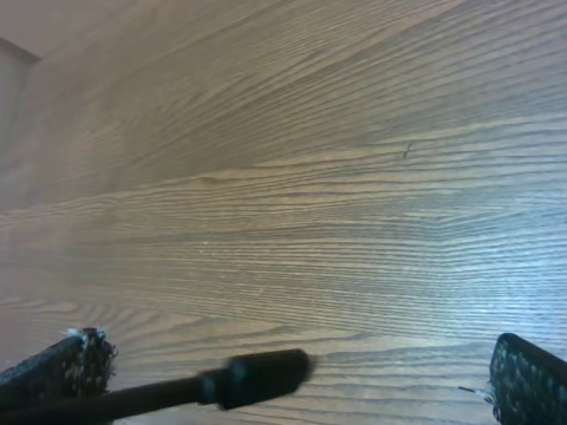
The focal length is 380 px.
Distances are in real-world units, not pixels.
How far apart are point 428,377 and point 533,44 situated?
0.26 metres

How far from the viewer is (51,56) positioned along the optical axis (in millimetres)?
896

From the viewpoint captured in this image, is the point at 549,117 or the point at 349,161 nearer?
the point at 549,117

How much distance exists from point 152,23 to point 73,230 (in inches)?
14.30

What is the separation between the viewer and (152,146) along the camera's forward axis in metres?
0.55

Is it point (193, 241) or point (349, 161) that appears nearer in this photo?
point (349, 161)

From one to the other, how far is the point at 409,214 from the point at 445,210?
29 mm

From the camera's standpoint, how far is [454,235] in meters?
0.28

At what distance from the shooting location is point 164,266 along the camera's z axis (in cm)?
46.5

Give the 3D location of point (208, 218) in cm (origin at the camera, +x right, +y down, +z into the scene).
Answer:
(-8.4, 0.7, 44.1)

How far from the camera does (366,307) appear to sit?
304 mm

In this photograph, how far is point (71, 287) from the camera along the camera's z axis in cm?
57.9

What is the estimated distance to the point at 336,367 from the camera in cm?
30.6

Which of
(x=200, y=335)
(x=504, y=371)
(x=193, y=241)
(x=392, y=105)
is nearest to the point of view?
(x=504, y=371)

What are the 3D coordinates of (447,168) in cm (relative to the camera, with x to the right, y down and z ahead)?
(12.9, -3.5, 29.3)

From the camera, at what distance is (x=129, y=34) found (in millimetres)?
687

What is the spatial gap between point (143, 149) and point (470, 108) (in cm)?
44.0
